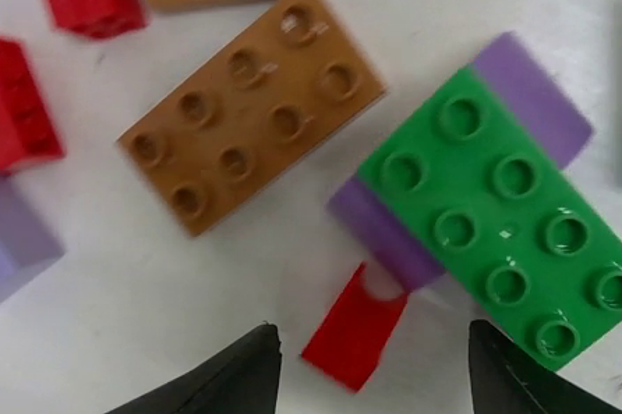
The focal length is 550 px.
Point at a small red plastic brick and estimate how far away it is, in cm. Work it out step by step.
Location: (356, 329)
Edge pixels: (331, 310), (385, 346)
Apparent size = √((385 − 331)² + (346 − 310)²) = 65 px
Real size ≈ 1.6 cm
Distance = focal length × real size ÷ apparent size = 550 × 1.6 ÷ 65 = 13.5 cm
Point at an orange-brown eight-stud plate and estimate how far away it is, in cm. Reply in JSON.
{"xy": [251, 106], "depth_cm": 13.3}
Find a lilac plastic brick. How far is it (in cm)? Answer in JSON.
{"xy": [532, 87], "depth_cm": 13.0}
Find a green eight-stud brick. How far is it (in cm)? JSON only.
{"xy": [502, 225], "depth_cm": 11.5}
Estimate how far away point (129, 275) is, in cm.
15.6
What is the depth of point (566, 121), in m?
0.13
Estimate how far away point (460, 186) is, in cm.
11.4
